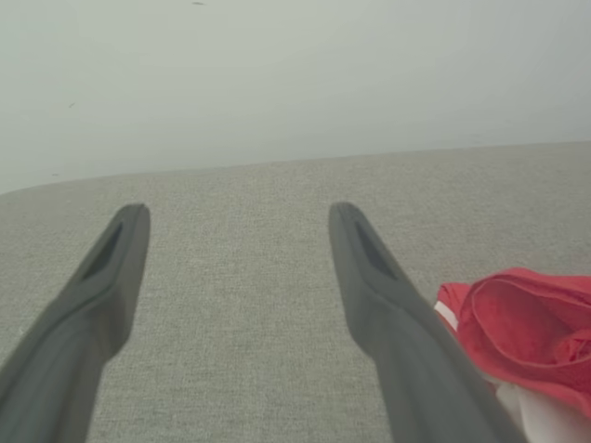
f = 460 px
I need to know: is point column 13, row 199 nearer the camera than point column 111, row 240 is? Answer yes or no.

no

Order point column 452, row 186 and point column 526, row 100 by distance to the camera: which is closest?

point column 452, row 186

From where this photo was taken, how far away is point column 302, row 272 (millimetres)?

324

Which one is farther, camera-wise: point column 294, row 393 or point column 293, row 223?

point column 293, row 223

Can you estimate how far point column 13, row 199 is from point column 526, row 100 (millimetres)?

679

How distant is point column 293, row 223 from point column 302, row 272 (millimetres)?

67

